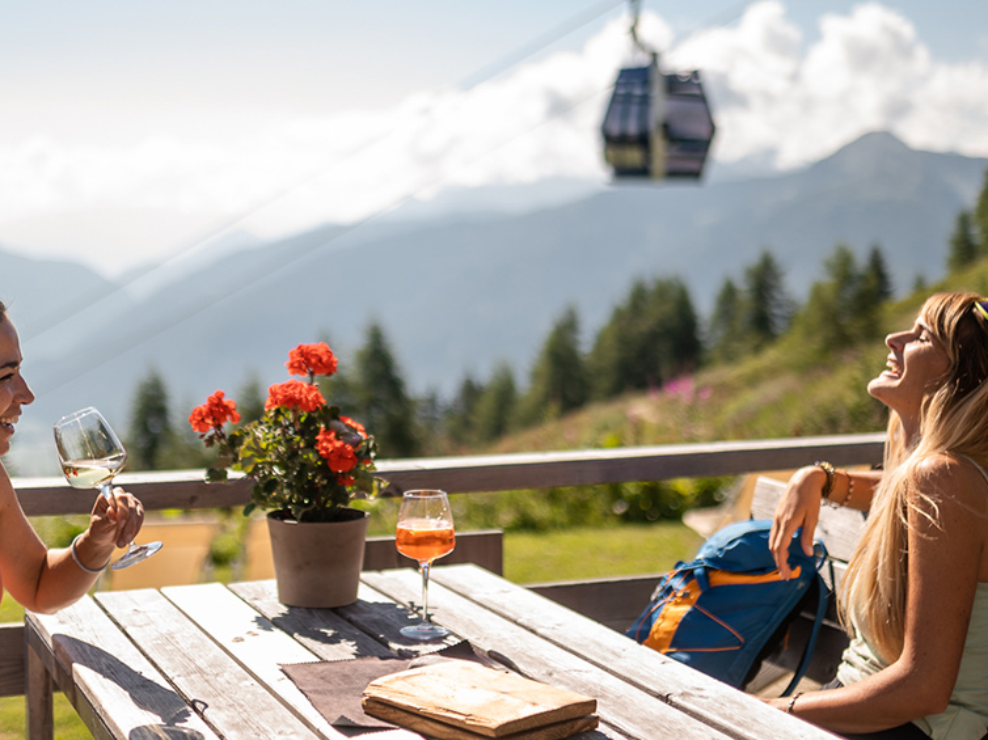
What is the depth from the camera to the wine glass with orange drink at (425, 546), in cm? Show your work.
Edges: (425, 489), (425, 642)
Real size across the line of sight ≈ 28.6 cm
Size in pixels = 642 − 489 = 153 px
Focal length ≈ 1120 px
Depth = focal length × real size ÷ size in pixels = 1120 × 28.6 ÷ 153 = 209.4 cm
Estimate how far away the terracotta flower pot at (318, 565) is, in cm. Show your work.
Edges: (267, 526), (368, 526)
Real size across the line of sight ≈ 21.5 cm
Size in pixels = 368 − 267 = 101 px
Depth = focal length × real size ÷ size in pixels = 1120 × 21.5 ÷ 101 = 238.4 cm
